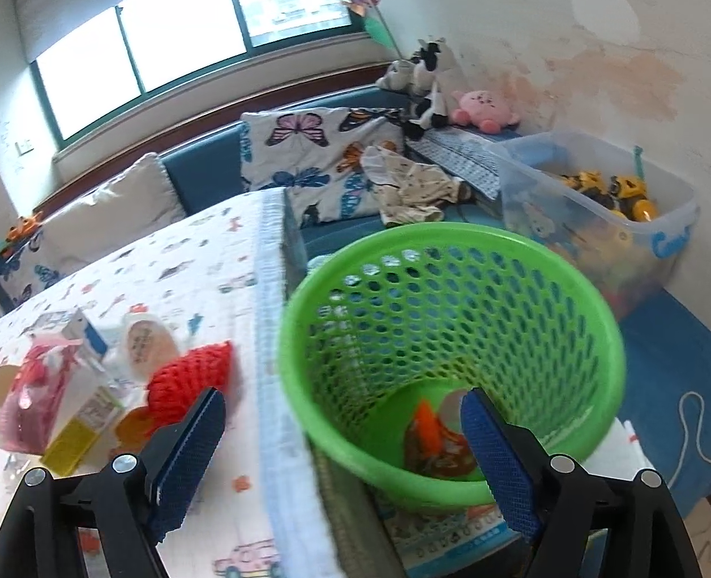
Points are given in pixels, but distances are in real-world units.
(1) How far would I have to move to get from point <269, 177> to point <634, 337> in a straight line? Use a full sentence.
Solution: In the real scene, point <269, 177> and point <634, 337> are separated by 114.5 cm, point to point.
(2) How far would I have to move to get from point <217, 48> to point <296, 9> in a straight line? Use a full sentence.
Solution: In the real scene, point <217, 48> and point <296, 9> are separated by 51.8 cm, point to point.
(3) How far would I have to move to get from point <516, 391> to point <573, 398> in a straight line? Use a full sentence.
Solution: In the real scene, point <516, 391> and point <573, 398> are separated by 13.2 cm, point to point.
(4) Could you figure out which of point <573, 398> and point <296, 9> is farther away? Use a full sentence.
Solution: Looking at point <573, 398> and point <296, 9>, the one further back is point <296, 9>.
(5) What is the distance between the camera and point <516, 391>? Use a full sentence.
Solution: The picture puts point <516, 391> at a depth of 37.1 cm.
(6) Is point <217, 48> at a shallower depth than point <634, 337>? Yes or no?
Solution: No
